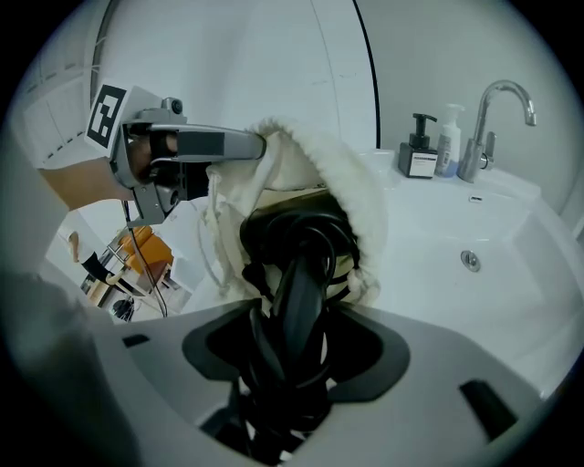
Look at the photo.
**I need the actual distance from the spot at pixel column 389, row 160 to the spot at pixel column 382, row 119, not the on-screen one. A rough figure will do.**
7 inches

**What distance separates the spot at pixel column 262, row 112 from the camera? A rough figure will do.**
13 inches

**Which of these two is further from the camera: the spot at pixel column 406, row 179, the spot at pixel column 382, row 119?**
the spot at pixel column 382, row 119

